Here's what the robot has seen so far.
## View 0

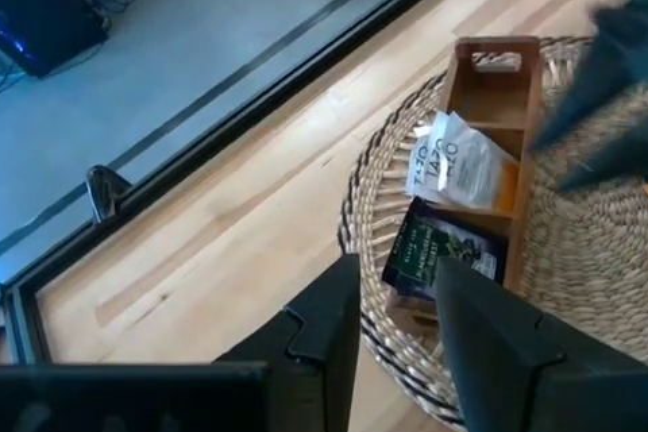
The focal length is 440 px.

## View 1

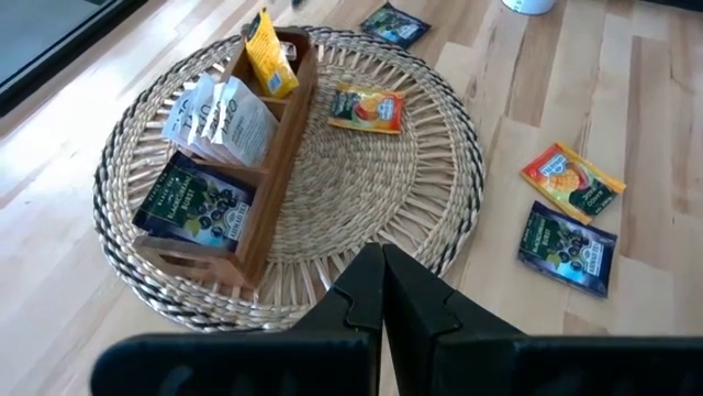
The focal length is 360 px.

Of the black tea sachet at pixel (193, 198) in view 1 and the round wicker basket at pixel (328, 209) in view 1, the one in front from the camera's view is the black tea sachet.
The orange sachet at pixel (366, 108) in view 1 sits 38 cm from the camera.
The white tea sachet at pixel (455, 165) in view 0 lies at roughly 30 cm from the camera.
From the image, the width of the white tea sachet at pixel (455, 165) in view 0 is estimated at 7 cm.
